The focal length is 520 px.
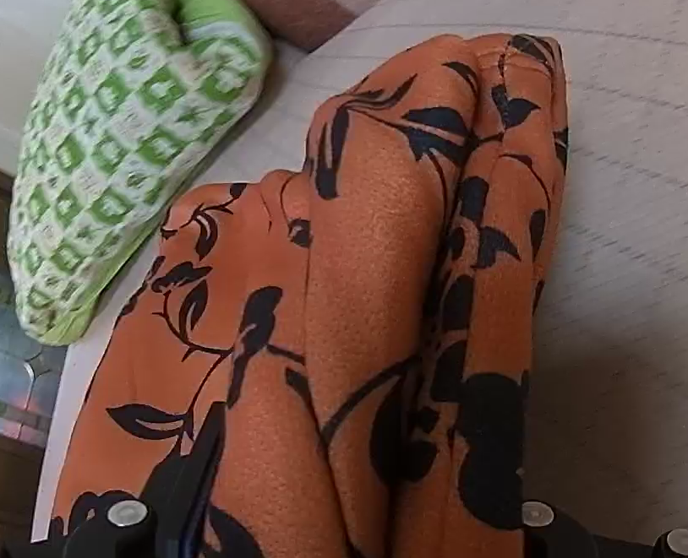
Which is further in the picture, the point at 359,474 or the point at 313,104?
the point at 313,104

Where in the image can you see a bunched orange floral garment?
[366, 290]

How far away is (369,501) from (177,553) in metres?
0.032

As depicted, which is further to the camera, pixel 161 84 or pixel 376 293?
pixel 161 84

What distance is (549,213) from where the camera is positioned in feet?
0.358

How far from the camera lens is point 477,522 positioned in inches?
2.74

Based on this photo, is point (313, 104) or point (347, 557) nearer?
point (347, 557)

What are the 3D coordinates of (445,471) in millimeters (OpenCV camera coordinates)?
(16, 30, 77)

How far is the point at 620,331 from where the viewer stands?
0.548 ft

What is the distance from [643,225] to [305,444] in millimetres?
161

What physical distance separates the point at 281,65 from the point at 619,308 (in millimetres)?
487

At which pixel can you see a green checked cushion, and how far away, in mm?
(121, 138), 483 mm

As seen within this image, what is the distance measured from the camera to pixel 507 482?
0.073 metres

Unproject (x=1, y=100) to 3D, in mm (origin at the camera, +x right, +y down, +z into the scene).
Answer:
(-812, -428, 989)

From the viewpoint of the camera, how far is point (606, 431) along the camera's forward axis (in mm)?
156

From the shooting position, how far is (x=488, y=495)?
7.2 cm

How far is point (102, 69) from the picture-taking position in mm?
465

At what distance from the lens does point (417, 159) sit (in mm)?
100
